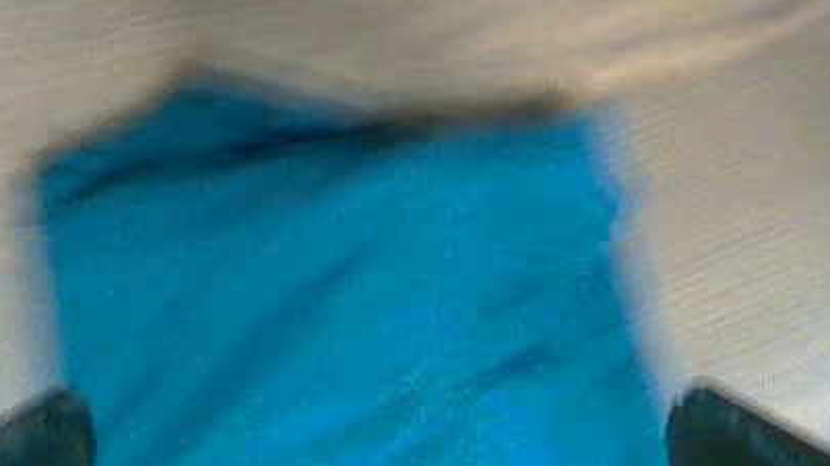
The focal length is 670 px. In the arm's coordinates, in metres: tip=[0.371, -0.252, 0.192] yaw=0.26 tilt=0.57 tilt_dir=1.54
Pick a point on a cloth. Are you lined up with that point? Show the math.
Cloth: pixel (352, 368)
Going straight down, the gripper lands at: (294, 302)
Offset right in the image ≈ 0.026 m
Offset up in the image ≈ -0.029 m
Image right, in the arm's axes = (cos(yaw), sin(yaw)) = (cos(0.26), sin(0.26)) = (0.966, 0.257)
Image up, in the arm's axes = (-sin(yaw), cos(yaw)) = (-0.257, 0.966)
Move = offset right * image right + offset up * image up = 0.026 * (0.966, 0.257) + (-0.029) * (-0.257, 0.966) = (0.033, -0.021) m
New position = tip + move = (0.371, -0.252) + (0.033, -0.021) = (0.404, -0.273) m
Length of the move = sqrt(0.033^2 + (-0.021)^2) = 0.039 m
Lined up (within 0.02 m)? 0.039 >= 0.02, so no
